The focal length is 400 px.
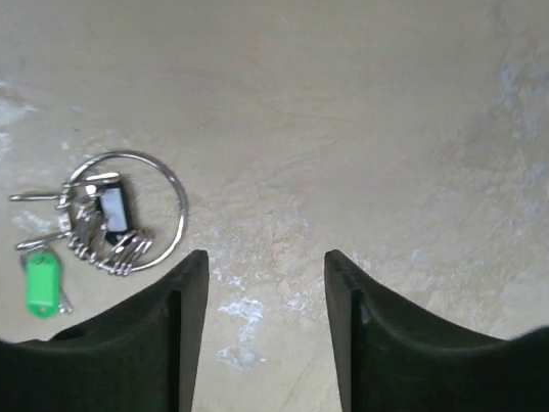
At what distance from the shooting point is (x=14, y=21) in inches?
9.86

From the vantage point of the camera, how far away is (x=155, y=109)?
267mm

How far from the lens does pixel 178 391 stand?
0.10 metres

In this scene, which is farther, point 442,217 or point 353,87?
point 442,217

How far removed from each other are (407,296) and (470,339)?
25.3 centimetres

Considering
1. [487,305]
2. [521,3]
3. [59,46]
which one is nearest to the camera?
[59,46]

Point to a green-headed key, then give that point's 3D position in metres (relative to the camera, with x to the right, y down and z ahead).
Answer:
(42, 281), at (-0.161, 0.053, 0.274)

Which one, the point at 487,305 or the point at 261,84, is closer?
the point at 261,84

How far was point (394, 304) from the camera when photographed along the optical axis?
9.3 cm

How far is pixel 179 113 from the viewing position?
0.884 ft

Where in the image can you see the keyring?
(182, 203)

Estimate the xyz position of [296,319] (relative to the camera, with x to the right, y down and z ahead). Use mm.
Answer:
(17, 86, 302)

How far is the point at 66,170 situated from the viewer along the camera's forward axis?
268 mm

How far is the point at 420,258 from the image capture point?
0.996ft

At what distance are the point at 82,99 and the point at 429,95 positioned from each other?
0.24 metres

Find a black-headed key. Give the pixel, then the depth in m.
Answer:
(112,211), 0.272 m

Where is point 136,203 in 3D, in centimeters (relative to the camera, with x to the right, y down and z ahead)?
(-9.6, -0.1, 27.7)

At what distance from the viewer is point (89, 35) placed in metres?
0.26

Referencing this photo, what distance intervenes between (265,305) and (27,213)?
17.9 cm

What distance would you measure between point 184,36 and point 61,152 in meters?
0.11
